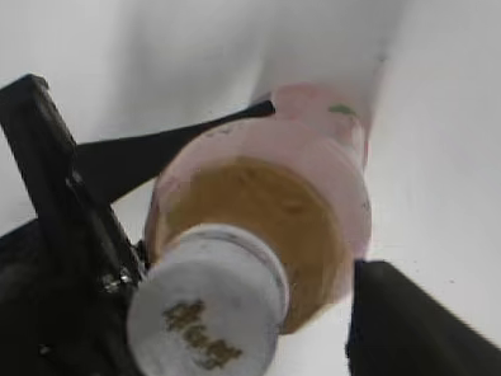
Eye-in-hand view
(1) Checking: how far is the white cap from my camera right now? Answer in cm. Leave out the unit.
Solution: 11.9
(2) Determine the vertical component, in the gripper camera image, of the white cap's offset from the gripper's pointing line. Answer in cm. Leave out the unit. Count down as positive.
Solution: -0.2
